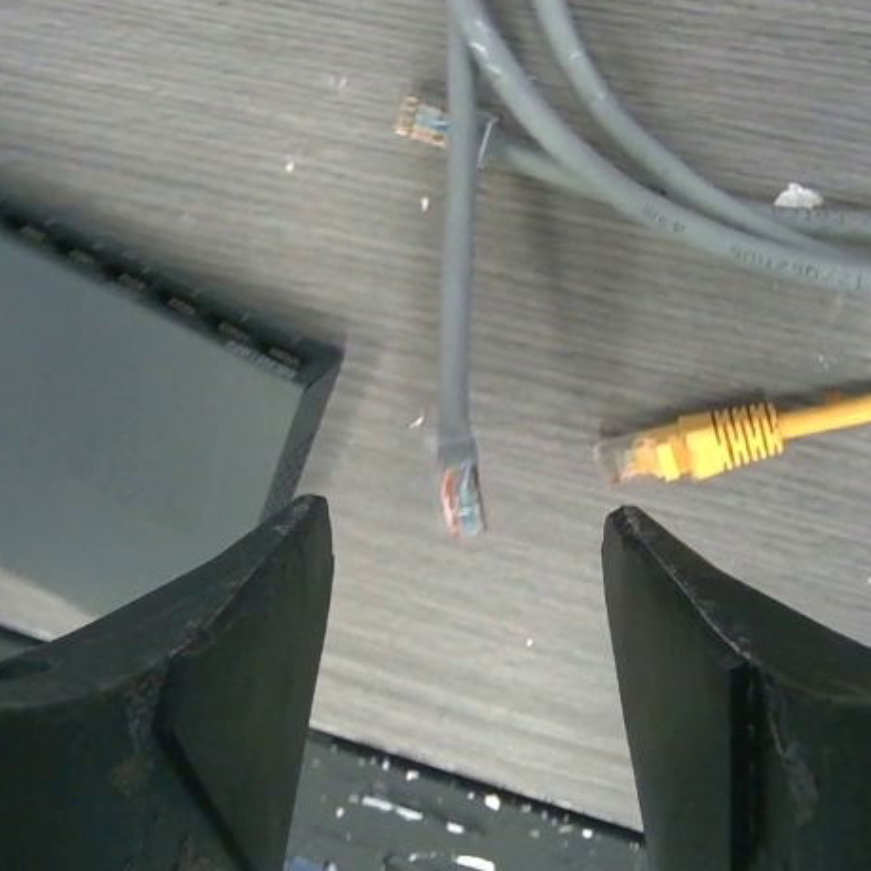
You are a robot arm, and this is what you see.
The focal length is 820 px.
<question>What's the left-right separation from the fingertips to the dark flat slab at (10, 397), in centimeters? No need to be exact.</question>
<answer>12 left</answer>
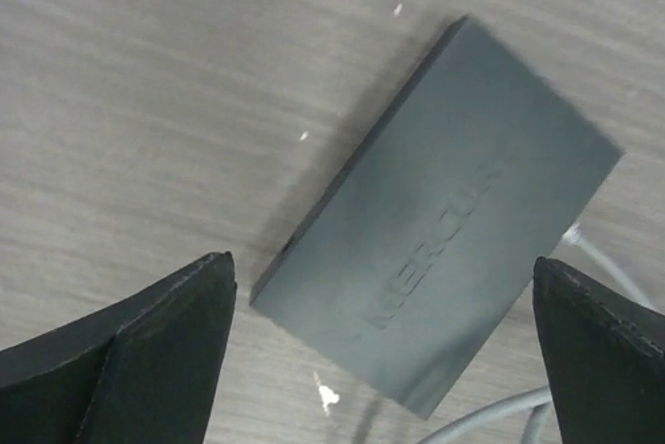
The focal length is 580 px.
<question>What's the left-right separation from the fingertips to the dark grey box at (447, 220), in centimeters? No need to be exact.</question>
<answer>3 right</answer>
